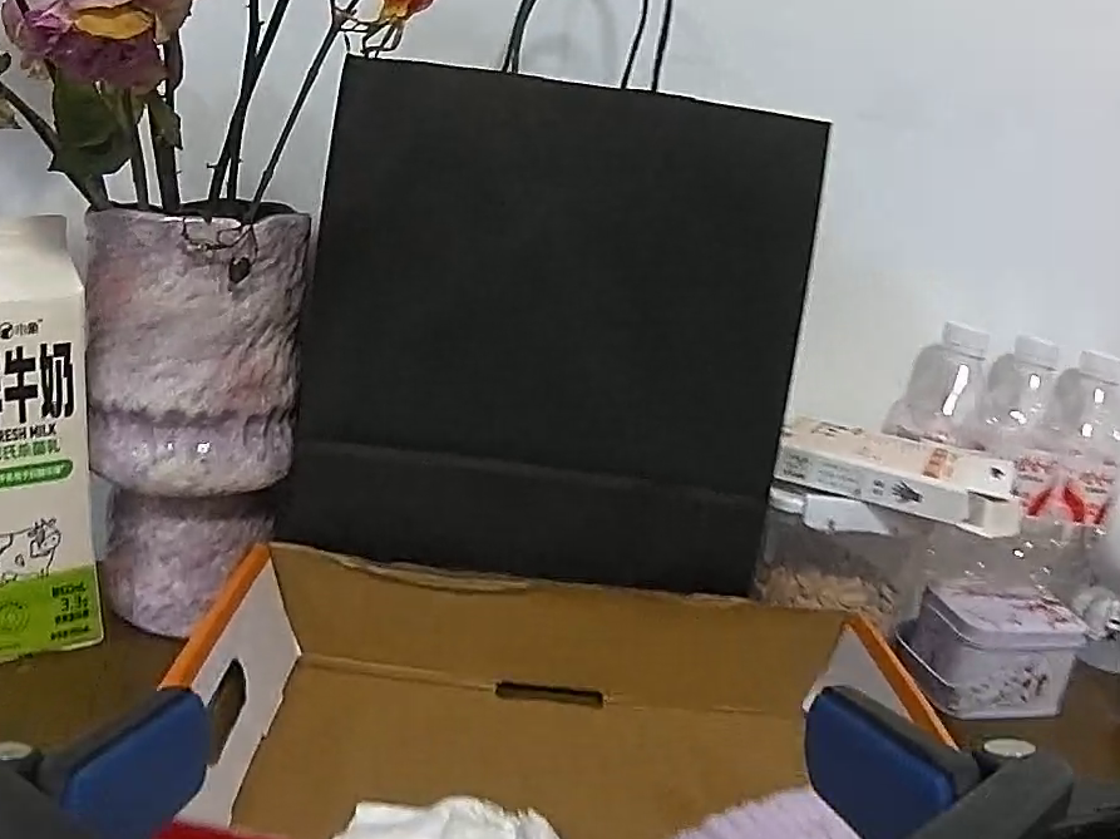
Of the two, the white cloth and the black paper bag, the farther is the black paper bag.
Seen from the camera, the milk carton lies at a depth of 41.2 cm.
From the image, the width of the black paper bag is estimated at 25.1 cm.
